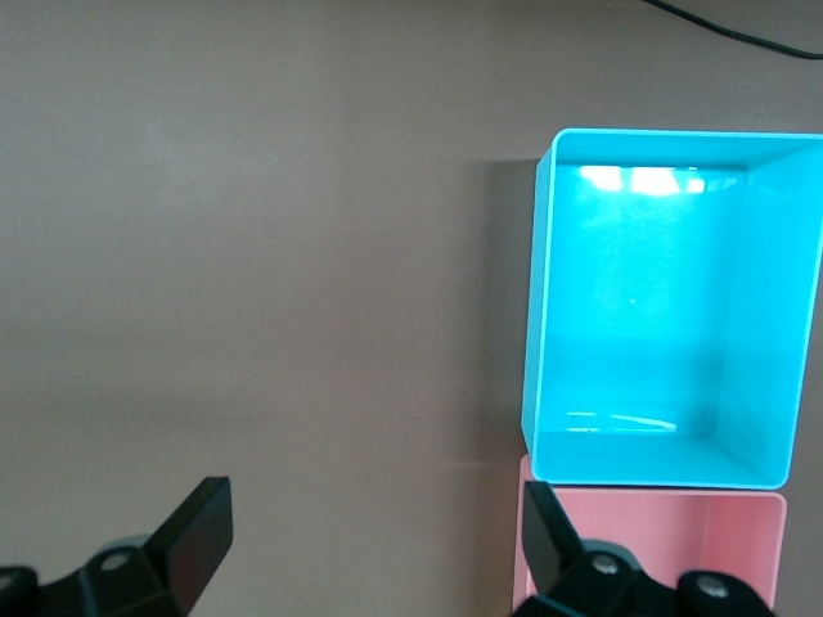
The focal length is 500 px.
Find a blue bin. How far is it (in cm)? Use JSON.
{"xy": [675, 243], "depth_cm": 52.7}
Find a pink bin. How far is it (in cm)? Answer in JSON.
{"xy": [678, 532], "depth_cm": 57.4}
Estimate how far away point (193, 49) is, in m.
0.506
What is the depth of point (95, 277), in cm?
54.0
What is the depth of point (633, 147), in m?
0.449
